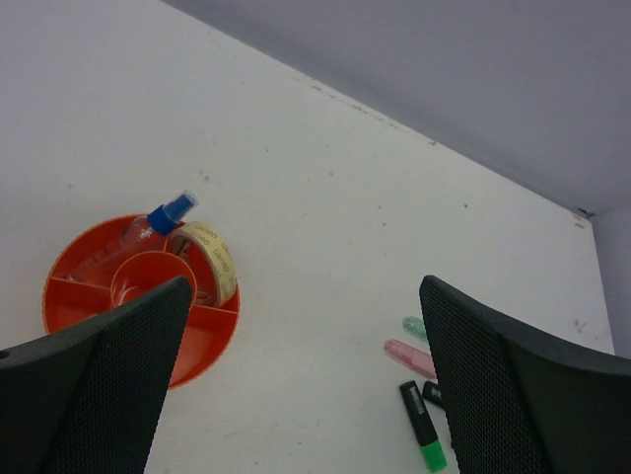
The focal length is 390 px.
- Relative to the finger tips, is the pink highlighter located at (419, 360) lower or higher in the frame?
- lower
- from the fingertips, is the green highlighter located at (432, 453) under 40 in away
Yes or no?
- yes
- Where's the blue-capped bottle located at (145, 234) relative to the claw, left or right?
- left
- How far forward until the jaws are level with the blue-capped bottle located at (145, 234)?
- 5.4 in
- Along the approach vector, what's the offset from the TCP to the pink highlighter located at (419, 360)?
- 5.4 in
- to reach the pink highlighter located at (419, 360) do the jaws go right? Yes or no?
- yes
